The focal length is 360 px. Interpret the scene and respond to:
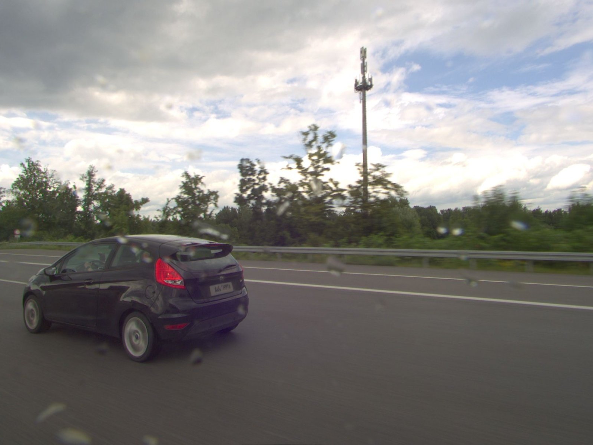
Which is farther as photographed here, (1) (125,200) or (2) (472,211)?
(1) (125,200)

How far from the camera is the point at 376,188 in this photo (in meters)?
28.0

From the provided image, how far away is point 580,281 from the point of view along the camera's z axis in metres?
11.8

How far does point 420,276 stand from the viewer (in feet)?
42.7

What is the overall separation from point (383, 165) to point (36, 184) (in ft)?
190

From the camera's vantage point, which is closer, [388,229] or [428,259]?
[428,259]

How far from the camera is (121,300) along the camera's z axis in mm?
4278

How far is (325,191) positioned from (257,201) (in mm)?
6333

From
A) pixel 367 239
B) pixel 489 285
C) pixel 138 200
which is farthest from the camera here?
pixel 138 200

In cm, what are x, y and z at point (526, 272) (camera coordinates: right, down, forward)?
(933, 195, 1512)

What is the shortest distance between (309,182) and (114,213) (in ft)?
105

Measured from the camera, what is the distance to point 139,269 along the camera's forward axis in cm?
477

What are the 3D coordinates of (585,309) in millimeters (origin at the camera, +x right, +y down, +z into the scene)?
(5710, 1655, 7399)

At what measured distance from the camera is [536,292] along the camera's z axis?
373 inches

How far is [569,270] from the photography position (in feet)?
49.8

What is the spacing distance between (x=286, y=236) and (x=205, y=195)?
420 inches

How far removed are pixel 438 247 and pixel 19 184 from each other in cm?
6430

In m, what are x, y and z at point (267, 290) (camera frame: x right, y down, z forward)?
(-0.30, 0.70, 3.83)

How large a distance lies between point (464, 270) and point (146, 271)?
14059mm

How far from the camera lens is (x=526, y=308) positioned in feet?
24.7

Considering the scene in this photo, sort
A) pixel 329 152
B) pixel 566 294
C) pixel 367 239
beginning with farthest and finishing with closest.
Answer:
pixel 329 152, pixel 367 239, pixel 566 294

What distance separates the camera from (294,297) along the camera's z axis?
863 centimetres

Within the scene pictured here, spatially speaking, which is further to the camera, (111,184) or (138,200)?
(111,184)
